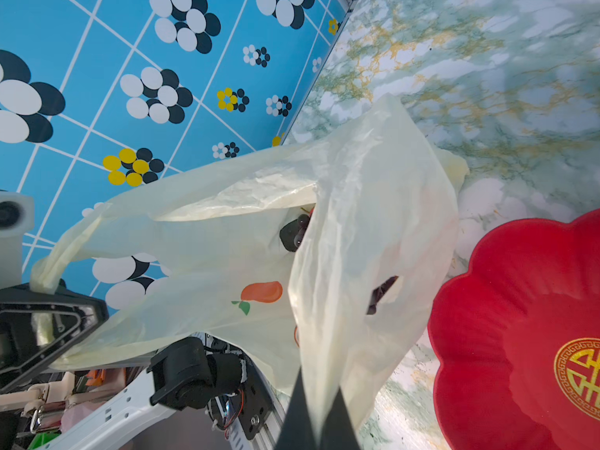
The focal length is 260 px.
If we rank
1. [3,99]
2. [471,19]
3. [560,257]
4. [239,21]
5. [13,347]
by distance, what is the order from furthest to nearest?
[239,21] → [3,99] → [471,19] → [560,257] → [13,347]

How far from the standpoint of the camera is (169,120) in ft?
1.786

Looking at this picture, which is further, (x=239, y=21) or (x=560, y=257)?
(x=239, y=21)

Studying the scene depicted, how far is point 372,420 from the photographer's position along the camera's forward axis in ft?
1.069

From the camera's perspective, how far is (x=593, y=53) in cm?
26.6

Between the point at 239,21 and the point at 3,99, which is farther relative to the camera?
the point at 239,21

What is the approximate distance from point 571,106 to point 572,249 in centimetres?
16.0

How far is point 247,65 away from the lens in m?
0.583

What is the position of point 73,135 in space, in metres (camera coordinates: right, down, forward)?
(-0.396, -0.148, 0.477)

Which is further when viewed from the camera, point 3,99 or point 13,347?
point 3,99

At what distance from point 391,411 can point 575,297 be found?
221mm

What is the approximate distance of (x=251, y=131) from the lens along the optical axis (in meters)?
0.649

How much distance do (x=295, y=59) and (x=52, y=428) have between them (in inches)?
40.88

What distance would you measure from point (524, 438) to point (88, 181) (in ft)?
2.331

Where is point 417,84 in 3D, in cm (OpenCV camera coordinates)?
(18.9, -21.1, 40.7)

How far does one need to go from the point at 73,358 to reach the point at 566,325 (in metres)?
0.424

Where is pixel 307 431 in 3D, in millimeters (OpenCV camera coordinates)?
(2, 46, 63)

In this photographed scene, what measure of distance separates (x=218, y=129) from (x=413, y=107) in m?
0.418

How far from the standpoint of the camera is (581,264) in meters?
0.220

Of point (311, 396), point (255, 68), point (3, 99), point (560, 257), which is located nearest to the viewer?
point (311, 396)

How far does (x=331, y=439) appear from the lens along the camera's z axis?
6.1 cm

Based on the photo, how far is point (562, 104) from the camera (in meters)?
0.273

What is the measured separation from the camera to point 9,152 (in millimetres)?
446
